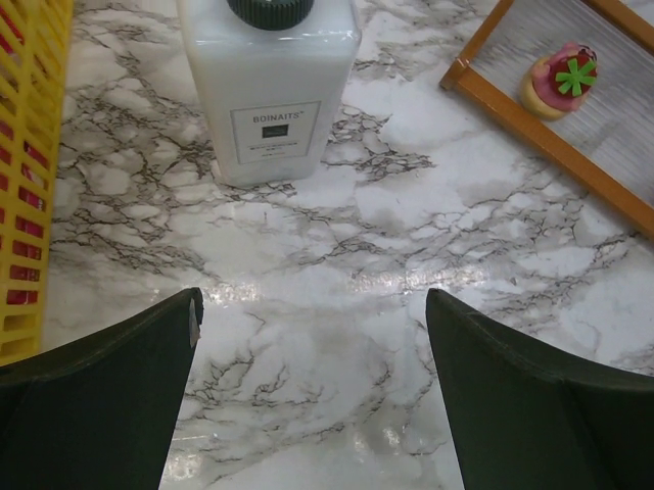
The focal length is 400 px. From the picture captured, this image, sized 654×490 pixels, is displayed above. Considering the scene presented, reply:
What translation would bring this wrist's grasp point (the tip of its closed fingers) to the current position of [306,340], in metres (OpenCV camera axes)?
(-0.011, 0.049, 0.152)

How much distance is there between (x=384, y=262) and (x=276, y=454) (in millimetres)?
163

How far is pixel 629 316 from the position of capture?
348 millimetres

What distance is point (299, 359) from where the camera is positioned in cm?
29.8

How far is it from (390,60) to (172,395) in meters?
0.333

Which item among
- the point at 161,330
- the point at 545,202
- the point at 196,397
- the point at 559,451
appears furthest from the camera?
the point at 545,202

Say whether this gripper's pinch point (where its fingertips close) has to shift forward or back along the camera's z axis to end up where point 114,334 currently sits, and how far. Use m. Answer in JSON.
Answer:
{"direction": "back", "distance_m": 0.048}

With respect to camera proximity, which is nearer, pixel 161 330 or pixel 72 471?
pixel 72 471

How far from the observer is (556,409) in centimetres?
6.5

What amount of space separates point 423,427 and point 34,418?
287mm

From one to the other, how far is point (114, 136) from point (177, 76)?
0.229 ft

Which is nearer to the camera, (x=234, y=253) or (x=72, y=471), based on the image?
(x=72, y=471)

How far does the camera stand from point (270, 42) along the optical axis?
162mm

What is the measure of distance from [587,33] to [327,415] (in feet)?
1.438

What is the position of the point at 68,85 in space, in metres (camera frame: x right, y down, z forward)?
(-0.202, -0.128, 0.307)

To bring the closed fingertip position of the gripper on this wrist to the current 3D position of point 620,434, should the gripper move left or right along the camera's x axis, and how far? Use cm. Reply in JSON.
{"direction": "right", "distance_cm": 4.5}

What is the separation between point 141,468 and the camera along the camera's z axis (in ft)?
0.341

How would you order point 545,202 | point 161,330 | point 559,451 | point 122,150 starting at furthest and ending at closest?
1. point 545,202
2. point 122,150
3. point 161,330
4. point 559,451

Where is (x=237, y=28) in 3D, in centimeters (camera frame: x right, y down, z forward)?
(-3.7, -8.8, 15.8)

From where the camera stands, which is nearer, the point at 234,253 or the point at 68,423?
the point at 68,423

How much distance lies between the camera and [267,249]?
1.013 feet

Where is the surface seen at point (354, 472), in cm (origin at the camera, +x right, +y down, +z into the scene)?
(1.8, 16.2, 29.0)

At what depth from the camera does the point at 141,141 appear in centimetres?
30.8

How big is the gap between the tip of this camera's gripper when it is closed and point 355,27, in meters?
0.118

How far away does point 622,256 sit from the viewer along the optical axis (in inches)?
14.08

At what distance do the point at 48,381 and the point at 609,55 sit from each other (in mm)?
510

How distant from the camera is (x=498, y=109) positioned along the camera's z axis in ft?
1.103
